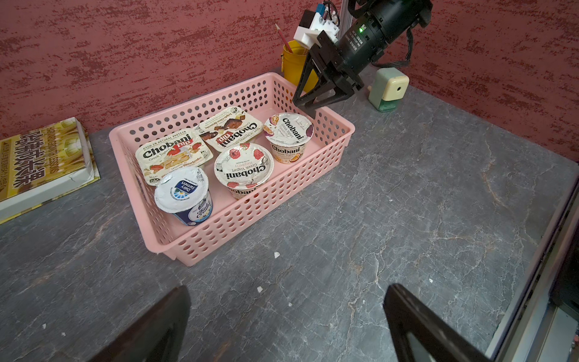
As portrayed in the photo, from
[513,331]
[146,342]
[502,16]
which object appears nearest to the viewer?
[146,342]

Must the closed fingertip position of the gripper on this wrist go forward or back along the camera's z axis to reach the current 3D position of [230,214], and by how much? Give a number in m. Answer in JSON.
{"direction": "forward", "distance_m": 0.171}

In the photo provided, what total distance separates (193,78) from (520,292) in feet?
2.45

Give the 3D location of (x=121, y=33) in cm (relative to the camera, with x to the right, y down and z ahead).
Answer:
(-33.9, -27.9, 41.5)

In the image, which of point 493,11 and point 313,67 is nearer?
point 313,67

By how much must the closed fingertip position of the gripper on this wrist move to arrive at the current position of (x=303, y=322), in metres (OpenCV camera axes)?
(0.020, 0.115, 0.155)

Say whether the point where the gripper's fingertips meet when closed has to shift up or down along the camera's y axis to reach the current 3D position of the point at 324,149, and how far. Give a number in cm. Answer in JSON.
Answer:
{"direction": "up", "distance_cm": 9.4}

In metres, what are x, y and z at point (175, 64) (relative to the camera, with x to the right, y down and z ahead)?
(-0.279, -0.267, 0.506)

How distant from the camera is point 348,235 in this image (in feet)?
1.05

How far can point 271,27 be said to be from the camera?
60.0 centimetres

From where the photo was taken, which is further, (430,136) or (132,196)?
(430,136)

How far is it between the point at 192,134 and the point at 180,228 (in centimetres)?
16.9

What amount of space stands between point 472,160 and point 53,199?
797 mm

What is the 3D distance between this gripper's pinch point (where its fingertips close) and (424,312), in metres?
0.05

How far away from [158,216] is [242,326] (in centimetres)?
18.0

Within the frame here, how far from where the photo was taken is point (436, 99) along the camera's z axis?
0.56 meters

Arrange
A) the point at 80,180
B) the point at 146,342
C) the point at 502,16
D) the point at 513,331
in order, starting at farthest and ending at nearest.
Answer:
the point at 502,16 > the point at 80,180 > the point at 513,331 > the point at 146,342

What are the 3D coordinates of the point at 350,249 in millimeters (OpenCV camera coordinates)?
(95, 99, 306)

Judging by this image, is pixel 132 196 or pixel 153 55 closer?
pixel 132 196

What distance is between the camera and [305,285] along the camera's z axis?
275 mm

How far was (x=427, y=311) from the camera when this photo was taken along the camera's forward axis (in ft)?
0.24

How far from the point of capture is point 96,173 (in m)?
0.39

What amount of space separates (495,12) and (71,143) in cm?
94.1

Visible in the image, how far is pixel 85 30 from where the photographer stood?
0.38 metres

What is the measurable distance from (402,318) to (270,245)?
243mm

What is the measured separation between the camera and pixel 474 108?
566 mm

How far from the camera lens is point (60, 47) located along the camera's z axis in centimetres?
37.8
